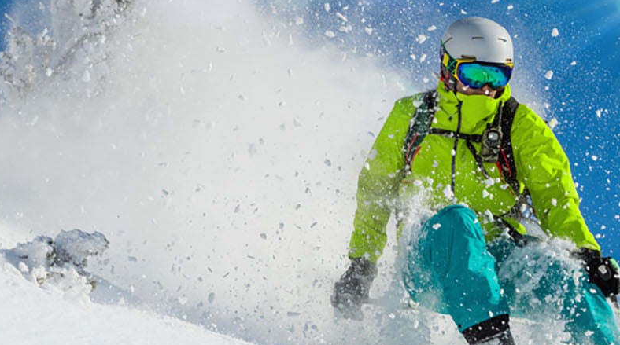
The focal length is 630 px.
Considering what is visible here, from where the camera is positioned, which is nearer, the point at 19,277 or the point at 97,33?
the point at 19,277

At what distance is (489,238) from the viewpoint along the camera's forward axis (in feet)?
12.7

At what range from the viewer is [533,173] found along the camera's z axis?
4.00 meters

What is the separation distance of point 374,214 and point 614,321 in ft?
5.38

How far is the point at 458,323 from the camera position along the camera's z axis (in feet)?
10.5

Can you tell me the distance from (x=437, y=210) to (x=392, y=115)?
77 centimetres

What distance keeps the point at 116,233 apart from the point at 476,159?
21.8 ft

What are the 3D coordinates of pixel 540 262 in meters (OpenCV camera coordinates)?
(1.28, 0.50, 3.51)

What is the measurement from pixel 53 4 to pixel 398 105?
22355 millimetres

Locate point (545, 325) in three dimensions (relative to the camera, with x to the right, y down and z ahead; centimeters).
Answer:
(128, 84, 341)

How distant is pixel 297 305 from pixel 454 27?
2300 mm

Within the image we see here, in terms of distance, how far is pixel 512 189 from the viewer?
4119 millimetres

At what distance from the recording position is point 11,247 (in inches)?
172

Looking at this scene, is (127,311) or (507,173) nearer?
(127,311)

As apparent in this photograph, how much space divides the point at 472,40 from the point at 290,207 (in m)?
3.08

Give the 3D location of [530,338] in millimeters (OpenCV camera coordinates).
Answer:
(1268, 955, 3598)

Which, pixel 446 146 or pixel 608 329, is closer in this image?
pixel 608 329

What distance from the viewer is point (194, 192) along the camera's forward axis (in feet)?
30.6

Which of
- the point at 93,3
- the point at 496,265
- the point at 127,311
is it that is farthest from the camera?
the point at 93,3

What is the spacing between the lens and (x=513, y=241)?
3.80 m

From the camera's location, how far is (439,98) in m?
4.30

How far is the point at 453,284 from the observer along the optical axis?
3261 mm

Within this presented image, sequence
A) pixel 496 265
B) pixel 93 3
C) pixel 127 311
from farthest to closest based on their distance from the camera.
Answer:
pixel 93 3, pixel 496 265, pixel 127 311
